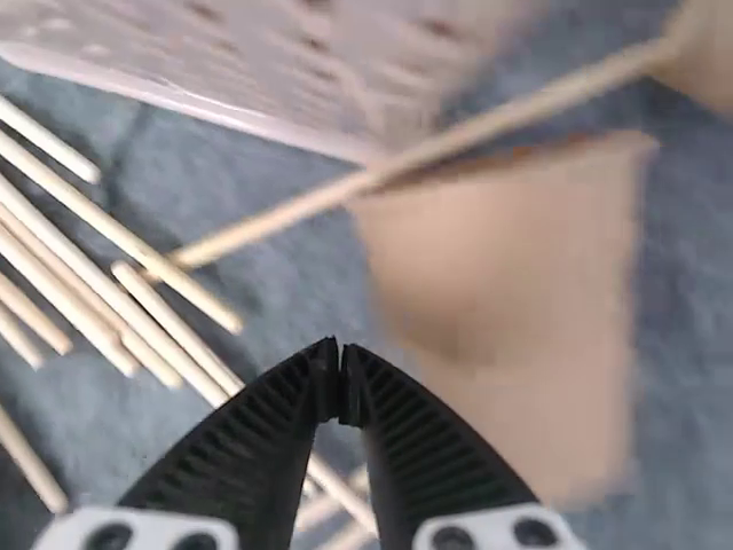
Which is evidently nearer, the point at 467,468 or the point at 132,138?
the point at 467,468

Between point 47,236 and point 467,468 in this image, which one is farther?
point 47,236

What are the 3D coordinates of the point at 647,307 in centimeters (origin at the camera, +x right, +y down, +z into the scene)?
(9.7, 1.3, 17.8)

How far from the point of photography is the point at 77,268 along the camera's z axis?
17.5 cm

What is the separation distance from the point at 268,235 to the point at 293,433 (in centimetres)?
9.2

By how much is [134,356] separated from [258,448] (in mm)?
108

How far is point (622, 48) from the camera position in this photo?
170mm

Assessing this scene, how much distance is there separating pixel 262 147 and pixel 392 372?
96 mm

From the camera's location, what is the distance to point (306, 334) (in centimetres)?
17.9

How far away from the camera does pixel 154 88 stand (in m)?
0.169

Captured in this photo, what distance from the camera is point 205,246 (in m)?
0.174

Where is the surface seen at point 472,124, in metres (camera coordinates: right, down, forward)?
(0.036, -0.048, 0.171)

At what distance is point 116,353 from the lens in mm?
178

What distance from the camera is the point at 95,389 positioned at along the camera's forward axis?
0.182m

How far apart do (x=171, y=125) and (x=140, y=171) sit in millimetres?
19

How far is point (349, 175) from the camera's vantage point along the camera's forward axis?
0.566 feet

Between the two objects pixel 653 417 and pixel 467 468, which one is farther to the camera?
pixel 653 417

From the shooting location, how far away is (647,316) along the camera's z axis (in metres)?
0.178

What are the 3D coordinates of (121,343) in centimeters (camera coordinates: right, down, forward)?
(-8.3, 2.5, 18.0)

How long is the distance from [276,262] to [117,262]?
0.054m

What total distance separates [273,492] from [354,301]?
99 mm
